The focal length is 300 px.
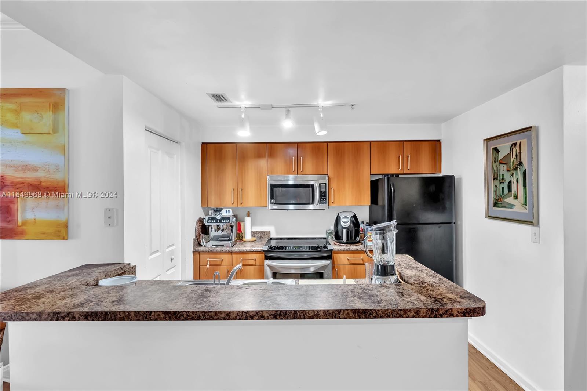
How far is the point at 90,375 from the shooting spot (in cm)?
110

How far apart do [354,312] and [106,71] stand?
2017 millimetres

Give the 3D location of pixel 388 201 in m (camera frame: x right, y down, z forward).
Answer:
(1.02, 0.06, 3.17)

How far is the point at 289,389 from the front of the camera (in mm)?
1086

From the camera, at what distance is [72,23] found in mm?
1339

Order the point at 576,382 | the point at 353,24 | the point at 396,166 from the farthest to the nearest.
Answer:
the point at 396,166 → the point at 576,382 → the point at 353,24

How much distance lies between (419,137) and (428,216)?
1002 millimetres

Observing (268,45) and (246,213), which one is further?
(246,213)

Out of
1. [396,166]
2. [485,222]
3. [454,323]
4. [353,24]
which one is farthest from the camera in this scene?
[396,166]

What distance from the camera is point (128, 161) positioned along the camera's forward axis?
1991 mm

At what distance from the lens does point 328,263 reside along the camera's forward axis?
3271mm

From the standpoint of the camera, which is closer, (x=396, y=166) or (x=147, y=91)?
(x=147, y=91)

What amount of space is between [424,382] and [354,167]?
2.71 m

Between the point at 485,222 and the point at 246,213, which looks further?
the point at 246,213

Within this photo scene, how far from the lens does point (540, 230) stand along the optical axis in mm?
2059

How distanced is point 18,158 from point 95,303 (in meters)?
1.45

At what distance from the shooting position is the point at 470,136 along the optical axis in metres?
2.91

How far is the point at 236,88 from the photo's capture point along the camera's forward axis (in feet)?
7.22

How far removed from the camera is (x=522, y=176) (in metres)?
2.21

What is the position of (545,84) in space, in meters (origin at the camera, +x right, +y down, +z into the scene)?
(1.70, -0.74, 2.00)

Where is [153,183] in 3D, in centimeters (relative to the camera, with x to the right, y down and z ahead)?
(-116, -10, 246)

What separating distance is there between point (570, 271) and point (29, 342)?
2859mm

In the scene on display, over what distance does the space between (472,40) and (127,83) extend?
2.09m
